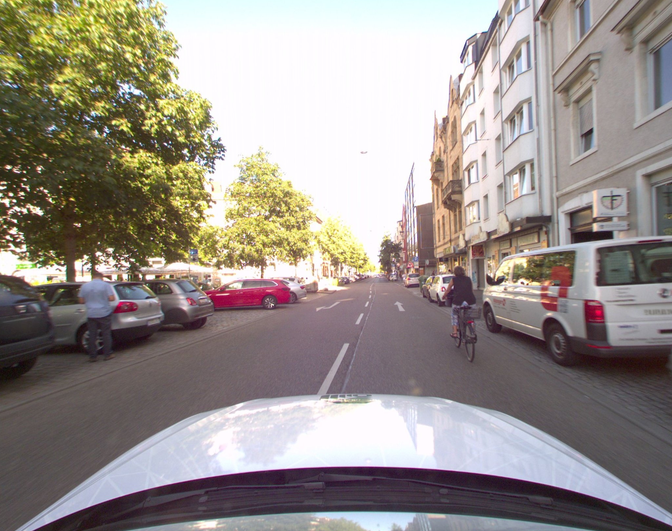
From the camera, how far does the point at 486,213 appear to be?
2097 cm

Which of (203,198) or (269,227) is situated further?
(269,227)

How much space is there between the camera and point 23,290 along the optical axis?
461 cm

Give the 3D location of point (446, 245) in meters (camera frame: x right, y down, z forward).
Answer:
(11.91, -2.09, 34.08)

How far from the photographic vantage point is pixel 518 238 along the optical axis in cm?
1652

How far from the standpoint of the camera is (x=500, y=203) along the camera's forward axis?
18.5m

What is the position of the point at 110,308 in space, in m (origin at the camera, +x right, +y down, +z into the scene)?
(-4.31, 0.81, 6.11)

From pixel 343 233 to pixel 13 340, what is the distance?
47.2 metres

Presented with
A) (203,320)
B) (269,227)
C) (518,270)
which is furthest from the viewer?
(269,227)

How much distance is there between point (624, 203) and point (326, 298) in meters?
16.4

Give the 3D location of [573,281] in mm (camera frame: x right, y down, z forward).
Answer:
(3529, 234, 4658)

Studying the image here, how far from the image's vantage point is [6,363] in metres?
4.07

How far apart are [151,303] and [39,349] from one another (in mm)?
2760

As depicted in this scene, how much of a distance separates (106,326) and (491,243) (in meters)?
20.6

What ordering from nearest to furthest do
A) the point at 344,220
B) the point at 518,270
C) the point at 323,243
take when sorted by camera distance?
the point at 518,270 → the point at 323,243 → the point at 344,220

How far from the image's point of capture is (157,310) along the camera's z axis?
754 cm

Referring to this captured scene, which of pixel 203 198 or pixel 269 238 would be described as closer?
pixel 203 198

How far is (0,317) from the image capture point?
4021 mm

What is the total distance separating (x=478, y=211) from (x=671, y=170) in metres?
14.6

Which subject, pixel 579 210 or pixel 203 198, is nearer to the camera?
pixel 203 198

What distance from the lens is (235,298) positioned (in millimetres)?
14693

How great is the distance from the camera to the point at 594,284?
14.2 ft

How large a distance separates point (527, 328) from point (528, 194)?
10.5m
